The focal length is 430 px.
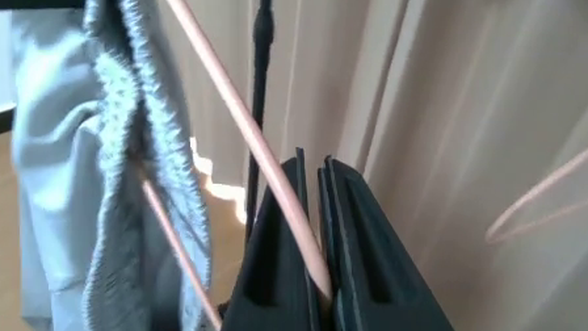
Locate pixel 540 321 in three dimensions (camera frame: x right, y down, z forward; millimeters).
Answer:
(456, 289, 784)

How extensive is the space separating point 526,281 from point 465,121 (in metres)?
0.32

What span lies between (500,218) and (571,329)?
24.2 cm

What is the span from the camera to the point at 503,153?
2.214ft

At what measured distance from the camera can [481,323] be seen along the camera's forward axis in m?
0.90

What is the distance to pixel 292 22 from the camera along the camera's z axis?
85.6 centimetres

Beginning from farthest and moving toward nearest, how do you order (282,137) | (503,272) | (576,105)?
(282,137) > (503,272) > (576,105)

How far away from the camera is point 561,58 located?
0.56 metres

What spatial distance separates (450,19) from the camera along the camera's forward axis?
0.63 m

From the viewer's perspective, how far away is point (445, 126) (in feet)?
2.37

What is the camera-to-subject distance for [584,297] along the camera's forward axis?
0.70 meters

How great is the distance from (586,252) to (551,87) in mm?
277

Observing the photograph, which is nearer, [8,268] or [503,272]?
[503,272]

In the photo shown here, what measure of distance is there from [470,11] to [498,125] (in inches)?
6.90

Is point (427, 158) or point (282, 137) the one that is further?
point (282, 137)

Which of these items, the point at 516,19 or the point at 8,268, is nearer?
the point at 516,19

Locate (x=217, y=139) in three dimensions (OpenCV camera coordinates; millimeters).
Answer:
(-228, -74, 1266)

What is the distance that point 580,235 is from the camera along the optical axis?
661mm

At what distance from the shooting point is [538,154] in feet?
2.09

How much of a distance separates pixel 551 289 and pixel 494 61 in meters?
0.42

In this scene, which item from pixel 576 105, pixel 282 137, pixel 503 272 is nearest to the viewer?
pixel 576 105

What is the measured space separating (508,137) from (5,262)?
142.3 centimetres

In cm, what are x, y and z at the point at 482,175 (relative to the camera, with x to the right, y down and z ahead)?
(31.4, 1.7, 72.1)
